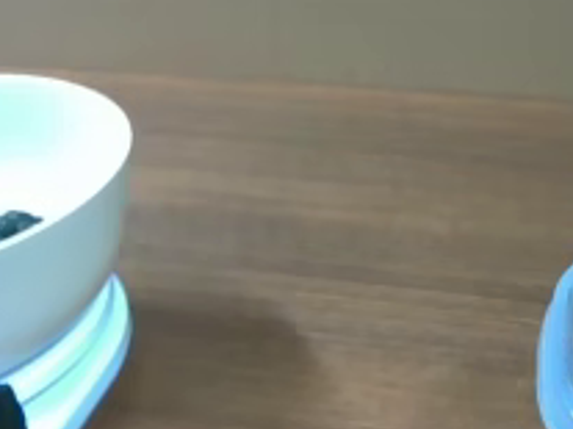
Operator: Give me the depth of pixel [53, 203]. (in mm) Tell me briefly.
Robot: The depth of pixel [53, 203] is 421mm.
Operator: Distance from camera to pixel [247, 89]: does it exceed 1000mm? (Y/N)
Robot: N
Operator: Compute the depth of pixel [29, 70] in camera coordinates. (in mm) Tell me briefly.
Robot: The estimated depth of pixel [29, 70] from the camera is 712mm.
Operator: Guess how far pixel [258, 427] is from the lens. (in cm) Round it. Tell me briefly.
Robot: Pixel [258, 427] lies at roughly 37cm from the camera.
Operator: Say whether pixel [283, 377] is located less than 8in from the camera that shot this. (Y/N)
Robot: N
